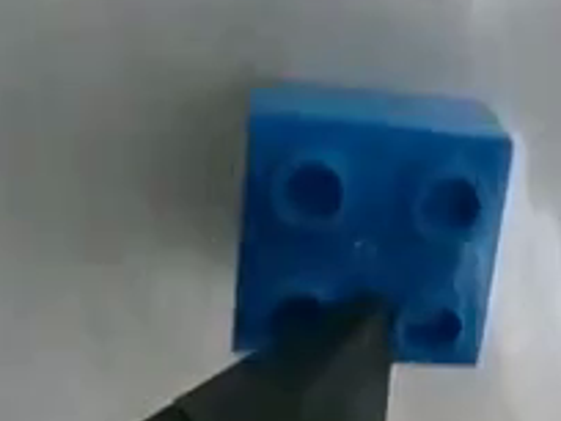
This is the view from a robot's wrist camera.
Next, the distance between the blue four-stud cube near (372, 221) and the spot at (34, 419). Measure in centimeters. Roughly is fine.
6 cm
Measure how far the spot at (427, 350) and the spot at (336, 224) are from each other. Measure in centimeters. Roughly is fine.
2 cm
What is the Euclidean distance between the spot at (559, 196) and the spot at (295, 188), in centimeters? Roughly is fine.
4 cm
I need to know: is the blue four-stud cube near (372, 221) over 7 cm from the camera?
yes
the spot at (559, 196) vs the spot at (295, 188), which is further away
the spot at (559, 196)
